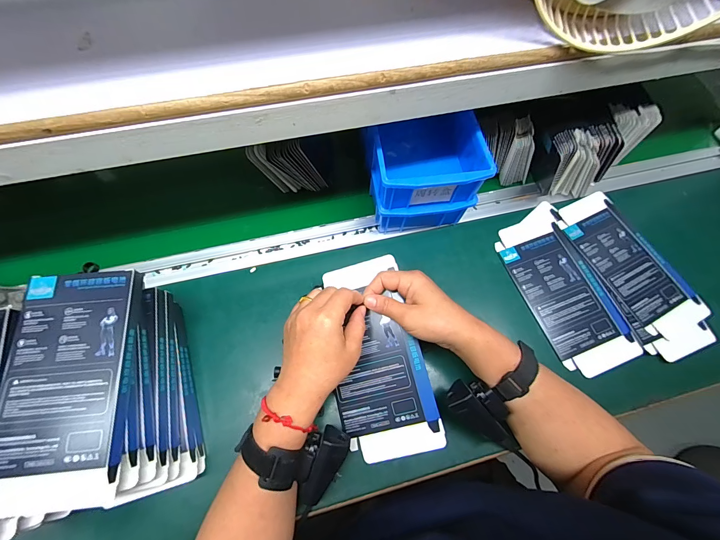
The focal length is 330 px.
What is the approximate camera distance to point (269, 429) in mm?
305

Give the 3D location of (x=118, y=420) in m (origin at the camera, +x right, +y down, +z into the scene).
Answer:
(-0.202, 0.126, 0.279)

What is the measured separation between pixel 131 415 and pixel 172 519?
0.469ft

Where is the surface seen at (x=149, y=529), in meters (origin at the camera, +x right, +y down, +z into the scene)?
(-0.217, 0.267, 0.342)

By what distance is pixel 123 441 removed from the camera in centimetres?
28.0

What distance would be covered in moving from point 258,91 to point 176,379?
302mm

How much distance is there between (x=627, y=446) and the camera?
334 millimetres

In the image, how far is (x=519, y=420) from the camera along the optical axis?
0.351 meters

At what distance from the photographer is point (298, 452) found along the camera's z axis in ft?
1.025

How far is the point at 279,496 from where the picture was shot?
309 millimetres

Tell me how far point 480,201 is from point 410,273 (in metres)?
0.245

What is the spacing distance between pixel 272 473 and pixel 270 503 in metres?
0.028

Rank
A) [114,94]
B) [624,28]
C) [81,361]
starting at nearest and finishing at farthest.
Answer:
[81,361] < [624,28] < [114,94]

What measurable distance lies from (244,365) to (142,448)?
13.0 cm

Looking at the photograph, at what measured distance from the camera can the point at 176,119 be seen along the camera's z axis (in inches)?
10.84

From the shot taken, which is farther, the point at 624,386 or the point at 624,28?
the point at 624,386

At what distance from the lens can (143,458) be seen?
295 millimetres

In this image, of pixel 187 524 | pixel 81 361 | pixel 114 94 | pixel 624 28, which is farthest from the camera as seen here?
pixel 114 94

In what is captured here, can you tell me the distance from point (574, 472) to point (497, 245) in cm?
28.8

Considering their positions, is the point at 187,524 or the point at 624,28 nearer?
the point at 624,28

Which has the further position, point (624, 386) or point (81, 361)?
point (624, 386)

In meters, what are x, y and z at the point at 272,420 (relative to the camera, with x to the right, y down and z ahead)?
(-0.080, 0.138, 0.306)

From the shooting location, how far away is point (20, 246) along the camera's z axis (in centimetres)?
55.2
